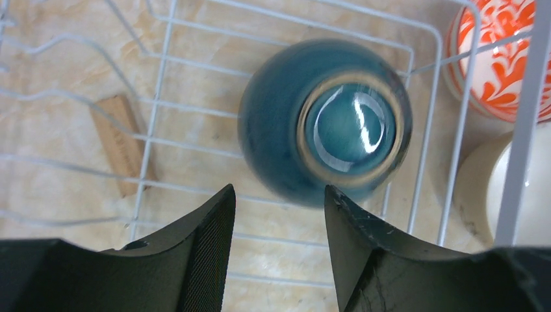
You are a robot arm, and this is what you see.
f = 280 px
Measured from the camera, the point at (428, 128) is 20.6 centimeters away.
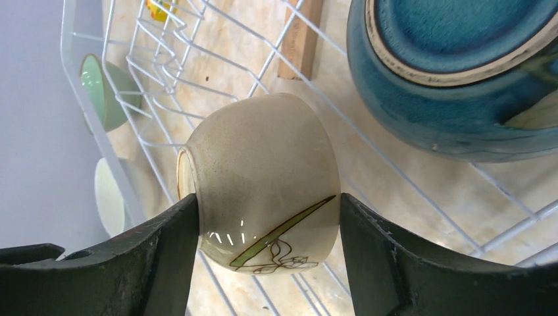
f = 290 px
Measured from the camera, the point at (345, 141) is 22.0 centimeters away.
